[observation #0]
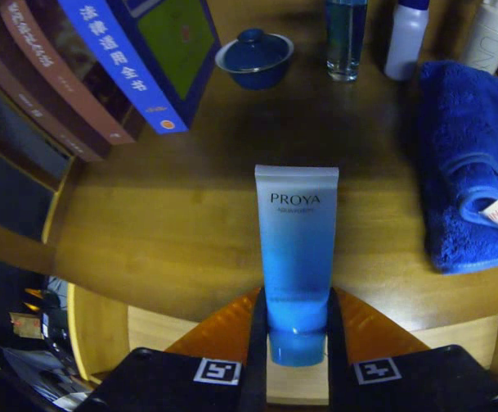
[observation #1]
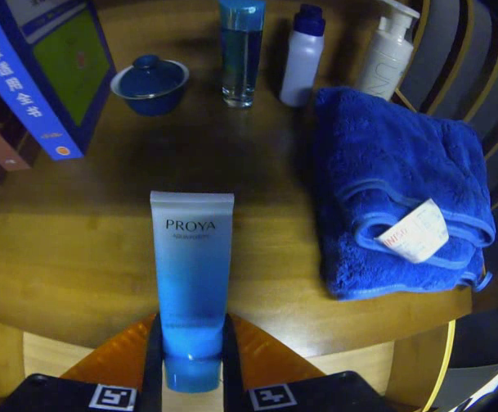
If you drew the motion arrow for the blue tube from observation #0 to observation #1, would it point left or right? left
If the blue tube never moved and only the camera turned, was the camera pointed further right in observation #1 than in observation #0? yes
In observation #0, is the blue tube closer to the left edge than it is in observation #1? no
